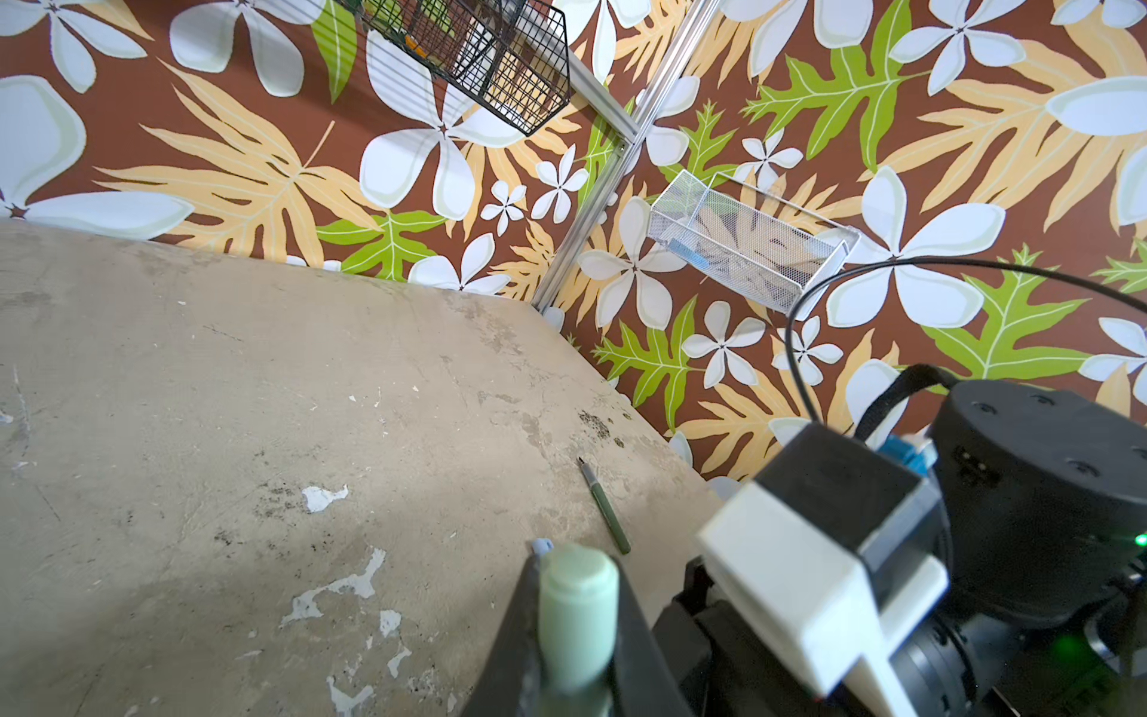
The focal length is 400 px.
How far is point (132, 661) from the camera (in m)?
0.185
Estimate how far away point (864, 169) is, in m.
0.601
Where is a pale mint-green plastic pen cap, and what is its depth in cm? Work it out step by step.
Position in the image: (579, 571)
Opposite edges: (538, 617), (616, 620)
Apparent span = √((616 - 538)² + (620 - 617)²) = 78 px
Real span ≈ 1.3 cm
Depth = focal length · real span / apparent span = 400 · 1.3 / 78 = 6.7 cm
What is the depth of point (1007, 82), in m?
0.516
